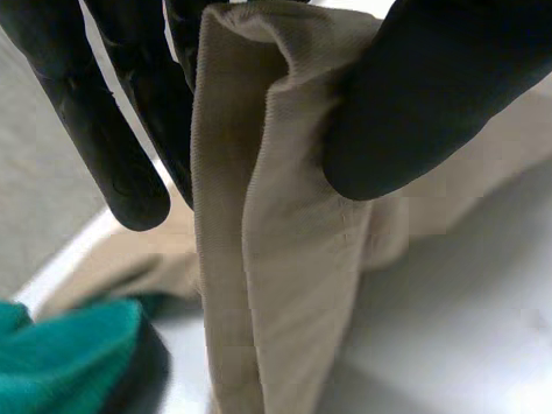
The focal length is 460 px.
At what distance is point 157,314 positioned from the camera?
0.402 metres

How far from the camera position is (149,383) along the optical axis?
318 mm

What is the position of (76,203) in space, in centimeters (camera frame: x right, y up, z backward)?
(-31.9, 0.5, -71.8)

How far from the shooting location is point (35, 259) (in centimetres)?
69.2

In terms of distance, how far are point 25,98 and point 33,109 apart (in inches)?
0.70

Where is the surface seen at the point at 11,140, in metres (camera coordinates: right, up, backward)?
(-0.387, 0.097, -0.654)

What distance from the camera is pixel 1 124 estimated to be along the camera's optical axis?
2.117 feet

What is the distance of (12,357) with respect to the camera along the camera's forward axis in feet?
0.990

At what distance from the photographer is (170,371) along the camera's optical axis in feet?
1.122

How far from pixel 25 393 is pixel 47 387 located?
1.1cm

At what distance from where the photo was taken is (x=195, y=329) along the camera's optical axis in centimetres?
36.9

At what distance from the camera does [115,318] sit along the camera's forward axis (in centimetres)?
33.7

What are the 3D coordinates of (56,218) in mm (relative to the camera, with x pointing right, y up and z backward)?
(-344, -18, -704)

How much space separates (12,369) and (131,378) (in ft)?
0.251

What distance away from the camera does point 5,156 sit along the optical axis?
0.652 metres
